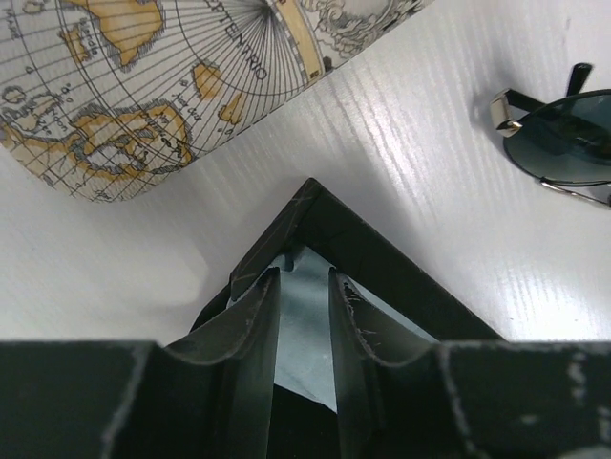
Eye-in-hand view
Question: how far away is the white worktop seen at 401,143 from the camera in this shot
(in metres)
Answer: I'd estimate 0.156 metres.

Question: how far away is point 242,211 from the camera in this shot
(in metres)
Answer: I'd estimate 0.149 metres.

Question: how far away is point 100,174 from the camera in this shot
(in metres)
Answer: I'd estimate 0.103 metres.

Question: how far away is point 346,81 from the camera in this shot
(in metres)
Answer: I'd estimate 0.143 metres.

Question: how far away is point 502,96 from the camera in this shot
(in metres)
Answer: I'd estimate 0.150 metres.

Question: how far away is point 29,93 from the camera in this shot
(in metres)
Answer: I'd estimate 0.093 metres.

